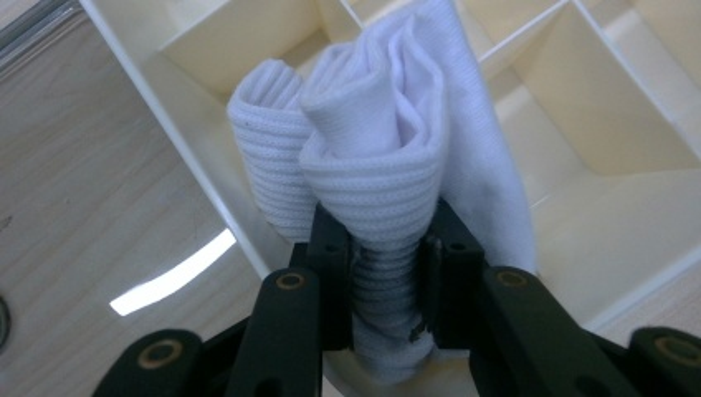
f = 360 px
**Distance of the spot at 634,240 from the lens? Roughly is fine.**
Roughly 9 cm.

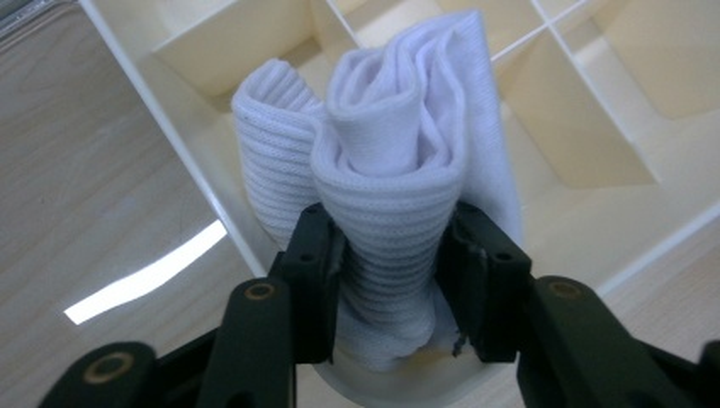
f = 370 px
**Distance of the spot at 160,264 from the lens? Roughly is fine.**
Roughly 16 cm.

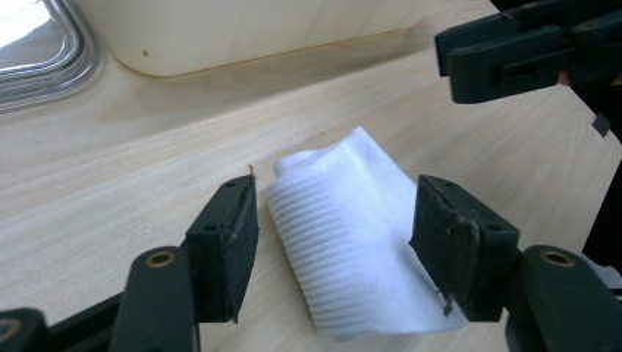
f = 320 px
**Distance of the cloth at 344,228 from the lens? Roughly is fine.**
Roughly 14 cm.

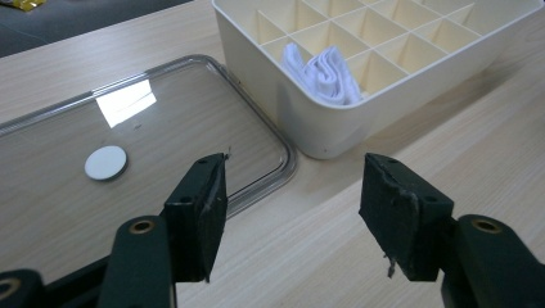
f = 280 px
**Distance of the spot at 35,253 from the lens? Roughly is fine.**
Roughly 21 cm.

